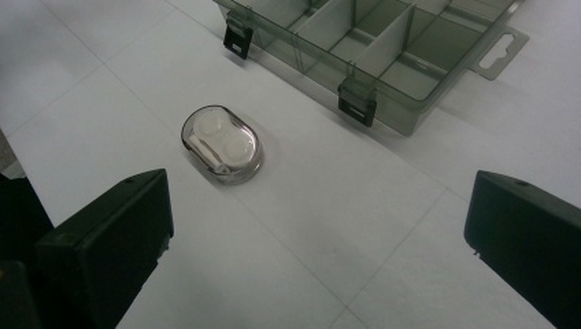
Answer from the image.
pixel (x=237, y=156) distance from viewpoint: 7.7 in
the box located at (x=382, y=55) depth estimate: 8.1 in
farther object (pixel (x=244, y=108) | the case located at (x=222, y=144)): pixel (x=244, y=108)
line length the box located at (x=382, y=55) to the case located at (x=222, y=144): 5.0 in
estimated 3D distance, pixel (x=393, y=259) to pixel (x=237, y=156): 4.5 in
Euclidean distance pixel (x=318, y=259) to pixel (x=436, y=121): 4.8 in
